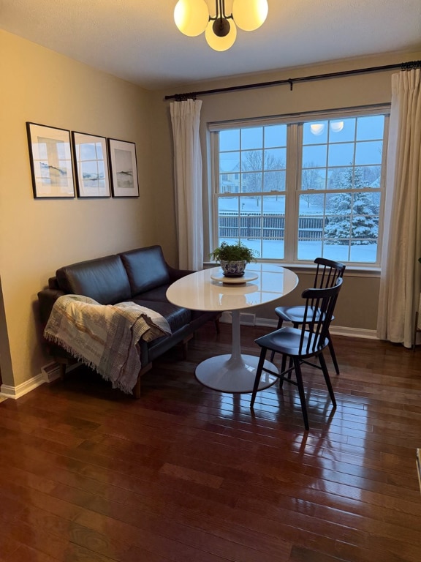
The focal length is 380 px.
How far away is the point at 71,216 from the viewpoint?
10.8 ft

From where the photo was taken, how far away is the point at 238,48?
317 centimetres

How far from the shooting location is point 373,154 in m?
3.70

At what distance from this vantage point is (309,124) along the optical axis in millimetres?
3855

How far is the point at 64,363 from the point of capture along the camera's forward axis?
295cm

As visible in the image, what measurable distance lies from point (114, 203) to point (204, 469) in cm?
270

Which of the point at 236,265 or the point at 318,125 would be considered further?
the point at 318,125

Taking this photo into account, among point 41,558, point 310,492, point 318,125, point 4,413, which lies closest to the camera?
point 41,558

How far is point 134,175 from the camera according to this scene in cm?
411

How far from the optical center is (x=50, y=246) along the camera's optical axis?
3.10 metres

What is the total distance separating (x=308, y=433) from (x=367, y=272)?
2.01m

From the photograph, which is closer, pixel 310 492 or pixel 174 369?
pixel 310 492

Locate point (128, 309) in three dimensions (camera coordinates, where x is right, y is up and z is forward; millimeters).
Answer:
(-578, -198, 2666)

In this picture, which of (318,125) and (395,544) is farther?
(318,125)

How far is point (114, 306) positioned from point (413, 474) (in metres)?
2.04

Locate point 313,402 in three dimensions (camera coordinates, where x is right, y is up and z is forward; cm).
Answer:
(72, -84, 264)

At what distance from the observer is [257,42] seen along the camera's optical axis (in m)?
3.05

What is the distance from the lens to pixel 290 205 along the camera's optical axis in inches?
160

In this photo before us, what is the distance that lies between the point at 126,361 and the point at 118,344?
136 millimetres

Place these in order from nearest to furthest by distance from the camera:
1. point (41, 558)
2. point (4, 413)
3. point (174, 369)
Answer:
point (41, 558) → point (4, 413) → point (174, 369)

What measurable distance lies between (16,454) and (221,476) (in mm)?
1204

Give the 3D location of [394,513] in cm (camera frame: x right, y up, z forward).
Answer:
(83, -105, 172)

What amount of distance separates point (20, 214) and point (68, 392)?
1.39 m
